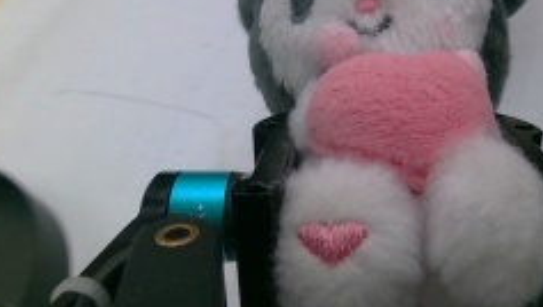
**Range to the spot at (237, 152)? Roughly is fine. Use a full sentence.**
The estimated depth of the spot at (237, 152) from the camera is 29 centimetres.

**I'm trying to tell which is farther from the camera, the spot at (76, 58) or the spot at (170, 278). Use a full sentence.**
Depth comparison of the spot at (76, 58) and the spot at (170, 278): the farther is the spot at (76, 58).

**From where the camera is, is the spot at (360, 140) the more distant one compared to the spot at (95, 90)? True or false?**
false

